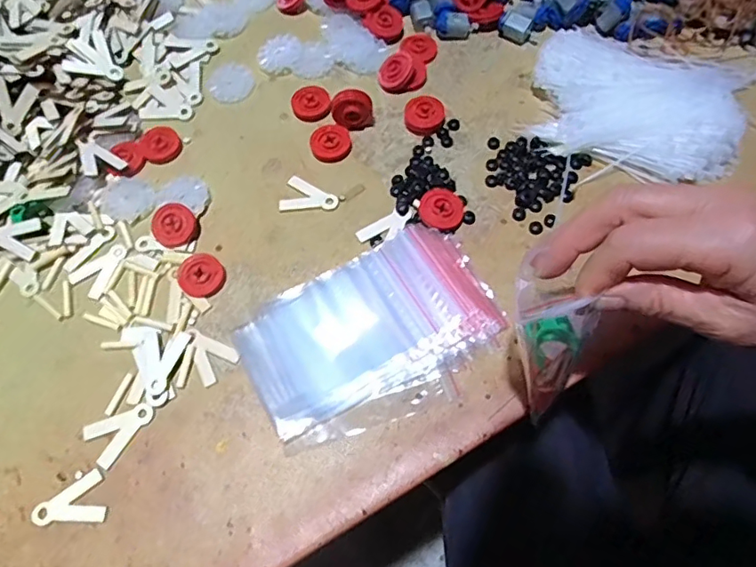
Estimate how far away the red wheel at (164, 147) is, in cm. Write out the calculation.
Opposite edges: (139, 144), (183, 144)
Actual span: about 3.6 cm
Span in the image = 183 - 139 = 44 px
Focal length: about 540 px
Distance from the camera = focal length * actual span / span in the image = 540 * 3.6 / 44 = 44.2 cm
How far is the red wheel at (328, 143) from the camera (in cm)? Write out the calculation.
Opposite edges: (309, 144), (352, 144)
Actual span: about 3.5 cm
Span in the image = 352 - 309 = 43 px
Distance from the camera = focal length * actual span / span in the image = 540 * 3.5 / 43 = 44.0 cm
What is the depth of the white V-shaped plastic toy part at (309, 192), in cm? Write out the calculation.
Opposite edges: (278, 202), (339, 202)
Actual span: about 4.8 cm
Span in the image = 339 - 278 = 61 px
Distance from the camera = focal length * actual span / span in the image = 540 * 4.8 / 61 = 42.5 cm
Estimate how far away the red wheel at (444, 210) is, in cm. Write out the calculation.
Opposite edges: (417, 208), (466, 208)
Actual span: about 3.6 cm
Span in the image = 466 - 417 = 49 px
Distance from the camera = focal length * actual span / span in the image = 540 * 3.6 / 49 = 39.7 cm
